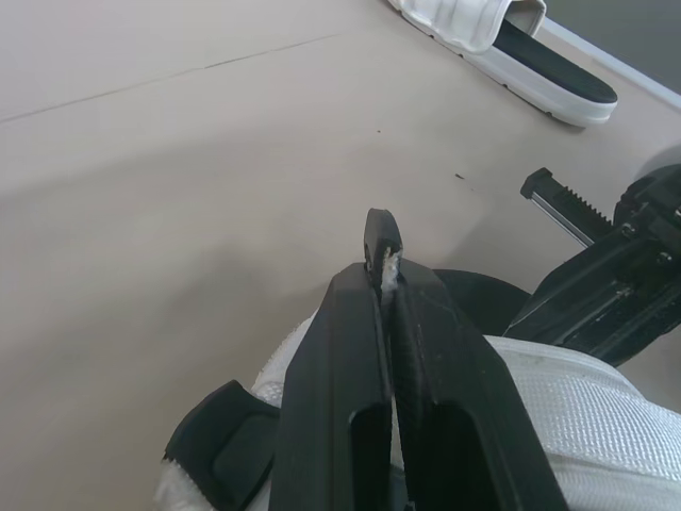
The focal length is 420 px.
(1) Given the strap near 381,229 and the point at 536,129, return the one farther from the camera. Answer in a sentence.
Solution: Of the strap near 381,229 and the point at 536,129, the one with the larger depth is the point at 536,129.
(2) Who's closer to the camera, the point at 485,32 or the point at 636,251? Answer in a sentence.
Solution: Looking at the point at 485,32 and the point at 636,251, what sits nearer the lens is the point at 636,251.
(3) What depth would a depth sensor at the camera report for the point at 451,331? A rough figure will do. Answer in a sentence.
Solution: From the lens, the point at 451,331 is about 3 in away.
